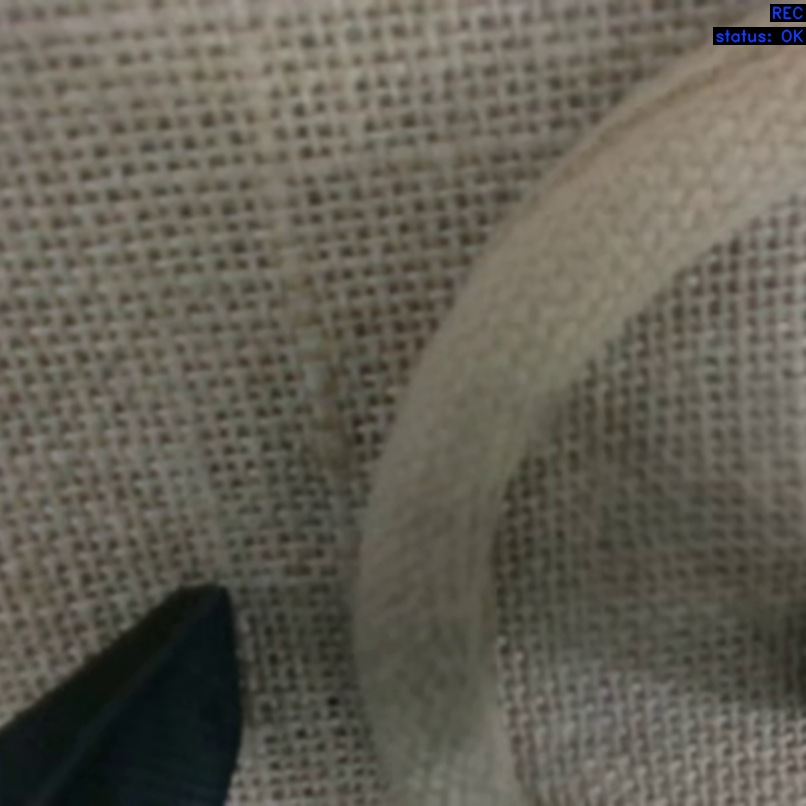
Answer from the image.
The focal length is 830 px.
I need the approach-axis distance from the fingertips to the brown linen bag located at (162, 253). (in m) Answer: 0.006 m
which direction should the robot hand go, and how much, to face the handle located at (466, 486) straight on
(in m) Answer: Left by 0.009 m, up by 0.025 m
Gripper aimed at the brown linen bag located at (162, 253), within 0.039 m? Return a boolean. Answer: False
